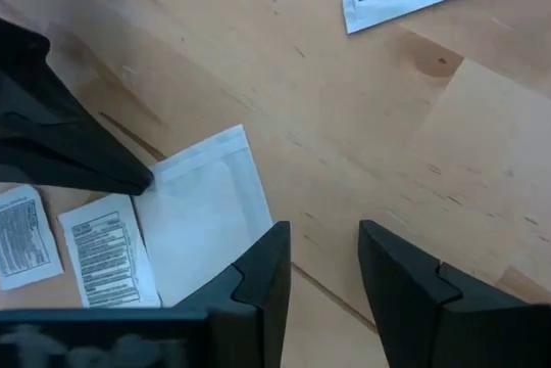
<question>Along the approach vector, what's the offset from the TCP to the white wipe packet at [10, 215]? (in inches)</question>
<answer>about 2.2 inches</answer>
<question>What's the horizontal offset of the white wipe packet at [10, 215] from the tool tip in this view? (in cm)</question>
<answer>left: 15.8 centimetres</answer>
